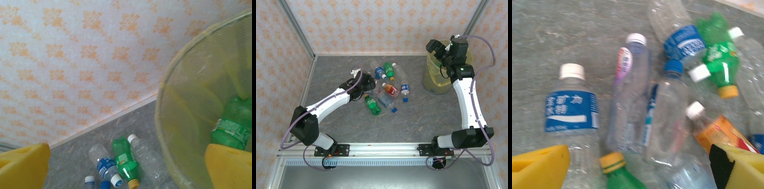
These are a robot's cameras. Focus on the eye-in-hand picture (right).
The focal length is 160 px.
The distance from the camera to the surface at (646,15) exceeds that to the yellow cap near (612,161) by 12.8 cm.
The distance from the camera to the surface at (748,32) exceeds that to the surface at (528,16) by 12.3 cm.
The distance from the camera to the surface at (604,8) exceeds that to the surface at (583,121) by 12.2 cm.
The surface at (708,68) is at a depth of 27.5 cm.
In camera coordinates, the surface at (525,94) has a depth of 22.4 cm.
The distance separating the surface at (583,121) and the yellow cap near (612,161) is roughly 6.2 cm.
